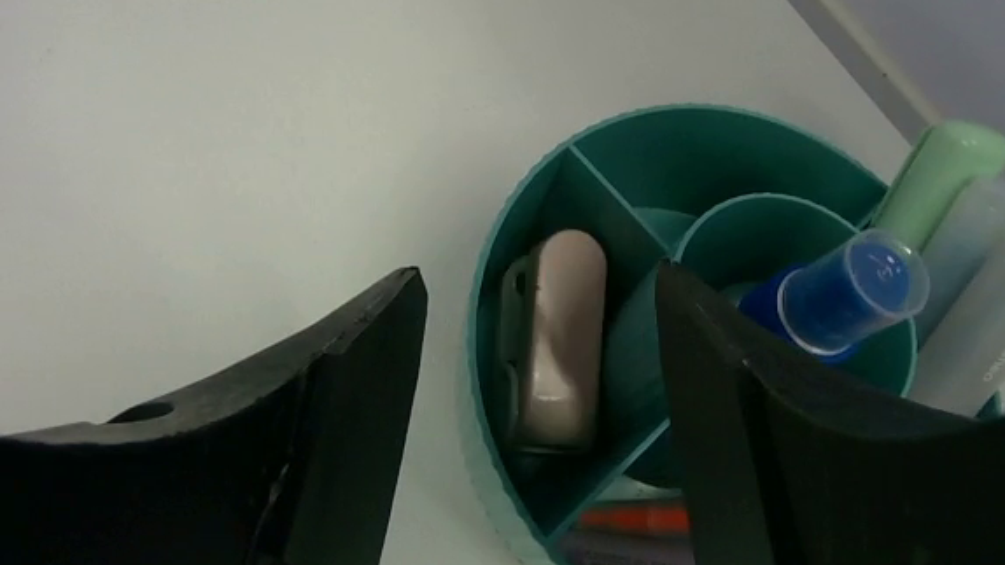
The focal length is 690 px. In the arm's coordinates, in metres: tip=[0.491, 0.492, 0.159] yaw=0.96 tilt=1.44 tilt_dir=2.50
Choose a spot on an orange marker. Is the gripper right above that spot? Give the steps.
Orange marker: pixel (634, 522)
Spot straight below the gripper: (512, 335)
Error right in the picture: about 0.042 m
Error up in the picture: about -0.039 m
Picture right, in the arm's axes = (cos(yaw), sin(yaw)) = (cos(0.96), sin(0.96)) = (0.574, 0.819)
Picture up, in the arm's axes = (-sin(yaw), cos(yaw)) = (-0.819, 0.574)
Move = error right * picture right + error up * picture up = 0.042 * (0.574, 0.819) + (-0.039) * (-0.819, 0.574) = (0.056, 0.012) m
Target = tip + move = (0.491, 0.492) + (0.056, 0.012) = (0.547, 0.504) m
Distance to move = sqrt(0.056^2 + 0.012^2) = 0.057 m
Lined up (within 0.02 m)? 0.057 >= 0.02, so no
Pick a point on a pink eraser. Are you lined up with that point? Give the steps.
Pink eraser: pixel (561, 334)
Spot straight below the gripper: (512, 335)
Error right in the picture: about 0.011 m
Error up in the picture: about -0.001 m
Picture right, in the arm's axes = (cos(yaw), sin(yaw)) = (cos(0.96), sin(0.96)) = (0.574, 0.819)
Picture up, in the arm's axes = (-sin(yaw), cos(yaw)) = (-0.819, 0.574)
Move = error right * picture right + error up * picture up = 0.011 * (0.574, 0.819) + (-0.001) * (-0.819, 0.574) = (0.007, 0.008) m
Target = tip + move = (0.491, 0.492) + (0.007, 0.008) = (0.498, 0.500) m
Distance to move = sqrt(0.007^2 + 0.008^2) = 0.011 m
Lined up (within 0.02 m)? 0.011 < 0.02, so yes
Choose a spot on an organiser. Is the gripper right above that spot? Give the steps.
Organiser: pixel (701, 142)
Spot straight below the gripper: (512, 335)
Error right in the picture: about 0.061 m
Error up in the picture: about 0.072 m
Picture right, in the arm's axes = (cos(yaw), sin(yaw)) = (cos(0.96), sin(0.96)) = (0.574, 0.819)
Picture up, in the arm's axes = (-sin(yaw), cos(yaw)) = (-0.819, 0.574)
Move = error right * picture right + error up * picture up = 0.061 * (0.574, 0.819) + 0.072 * (-0.819, 0.574) = (-0.024, 0.091) m
Target = tip + move = (0.491, 0.492) + (-0.024, 0.091) = (0.467, 0.583) m
Distance to move = sqrt((-0.024)^2 + 0.091^2) = 0.094 m
Lined up (within 0.02 m)? 0.094 >= 0.02, so no
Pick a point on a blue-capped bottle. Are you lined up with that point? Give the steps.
Blue-capped bottle: pixel (853, 287)
Spot straight below the gripper: (512, 335)
Error right in the picture: about 0.049 m
Error up in the picture: about -0.013 m, ignoring height (the point only appears above the landing spot because of the viewpoint)
Picture right, in the arm's axes = (cos(yaw), sin(yaw)) = (cos(0.96), sin(0.96)) = (0.574, 0.819)
Picture up, in the arm's axes = (-sin(yaw), cos(yaw)) = (-0.819, 0.574)
Move = error right * picture right + error up * picture up = 0.049 * (0.574, 0.819) + (-0.013) * (-0.819, 0.574) = (0.039, 0.033) m
Target = tip + move = (0.491, 0.492) + (0.039, 0.033) = (0.530, 0.525) m
Distance to move = sqrt(0.039^2 + 0.033^2) = 0.051 m
Lined up (within 0.02 m)? 0.051 >= 0.02, so no
